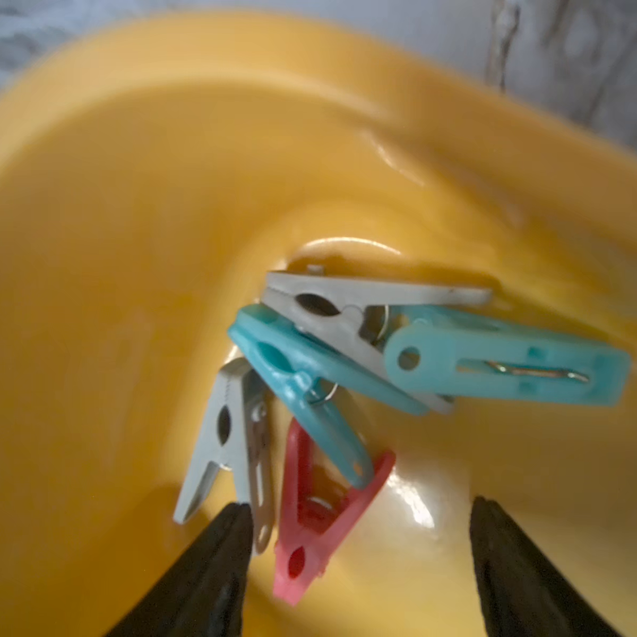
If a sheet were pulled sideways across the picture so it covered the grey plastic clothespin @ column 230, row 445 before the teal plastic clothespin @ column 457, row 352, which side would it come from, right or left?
left
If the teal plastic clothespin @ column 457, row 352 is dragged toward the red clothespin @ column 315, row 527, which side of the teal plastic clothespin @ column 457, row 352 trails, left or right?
right
